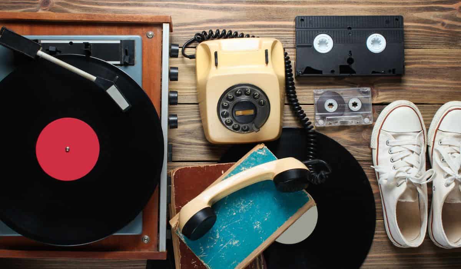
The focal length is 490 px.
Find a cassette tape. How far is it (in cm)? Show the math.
Position in the image: (349, 45)
Endpoints: (296, 45), (403, 45)
Apparent span = 403 - 296 = 107 px
Actual span ≈ 18.8 cm
Distance = focal length * actual span / apparent span = 490 * 18.8 / 107 = 86.1 cm
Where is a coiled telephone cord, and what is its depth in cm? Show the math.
Position in the image: (290, 97)
Endpoints: (210, 29), (330, 172)
Apparent span = sqrt((330 - 210)^2 + (172 - 29)^2) = 187 px
Actual span ≈ 31.9 cm
Distance = focal length * actual span / apparent span = 490 * 31.9 / 187 = 83.6 cm
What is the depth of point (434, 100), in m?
0.89
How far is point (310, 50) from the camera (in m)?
0.86
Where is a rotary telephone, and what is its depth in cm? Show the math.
Position in the image: (245, 115)
Endpoints: (212, 225), (243, 34)
Apparent span = sqrt((243 - 212)^2 + (225 - 34)^2) = 193 px
Actual span ≈ 30.8 cm
Distance = focal length * actual span / apparent span = 490 * 30.8 / 193 = 78.2 cm
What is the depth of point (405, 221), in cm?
86.8
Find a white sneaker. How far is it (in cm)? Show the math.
Position in the image: (401, 172)
Endpoints: (397, 102), (407, 246)
Apparent span = sqrt((407 - 397)^2 + (246 - 102)^2) = 144 px
Actual span ≈ 25.4 cm
Distance = focal length * actual span / apparent span = 490 * 25.4 / 144 = 86.4 cm
